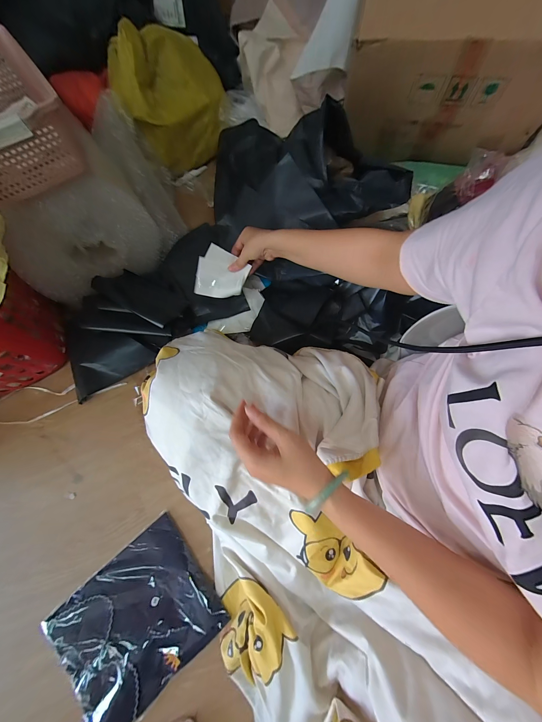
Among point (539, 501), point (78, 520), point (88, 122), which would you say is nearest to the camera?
point (539, 501)

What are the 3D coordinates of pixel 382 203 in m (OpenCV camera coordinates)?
(0.219, -0.310, 0.498)

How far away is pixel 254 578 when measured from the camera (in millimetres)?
425

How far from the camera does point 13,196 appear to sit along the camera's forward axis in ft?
1.346

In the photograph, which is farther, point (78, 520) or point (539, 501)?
point (78, 520)

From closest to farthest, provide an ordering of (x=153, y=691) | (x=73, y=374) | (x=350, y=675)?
(x=350, y=675) < (x=153, y=691) < (x=73, y=374)

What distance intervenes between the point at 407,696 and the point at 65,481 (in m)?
0.667

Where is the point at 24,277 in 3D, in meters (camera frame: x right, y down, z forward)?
(-0.494, -0.168, 0.509)

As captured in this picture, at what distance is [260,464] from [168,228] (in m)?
0.655

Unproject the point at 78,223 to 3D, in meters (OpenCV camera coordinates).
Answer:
(-0.378, -0.270, 0.500)

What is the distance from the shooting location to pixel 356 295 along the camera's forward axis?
1.776 ft

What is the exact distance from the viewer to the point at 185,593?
18.46 inches

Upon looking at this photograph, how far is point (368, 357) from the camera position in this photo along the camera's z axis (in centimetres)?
61.3

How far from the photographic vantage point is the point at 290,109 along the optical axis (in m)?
0.768

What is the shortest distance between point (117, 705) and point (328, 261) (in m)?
0.807

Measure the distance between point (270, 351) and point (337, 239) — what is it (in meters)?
0.220

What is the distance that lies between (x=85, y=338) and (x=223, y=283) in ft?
1.143

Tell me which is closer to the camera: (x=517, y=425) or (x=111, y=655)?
(x=517, y=425)

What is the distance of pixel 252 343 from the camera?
0.640 metres

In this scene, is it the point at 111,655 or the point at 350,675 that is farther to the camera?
the point at 111,655

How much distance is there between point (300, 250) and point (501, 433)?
0.390 m

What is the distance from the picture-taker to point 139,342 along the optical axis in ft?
1.940

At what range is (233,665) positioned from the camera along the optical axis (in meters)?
0.421
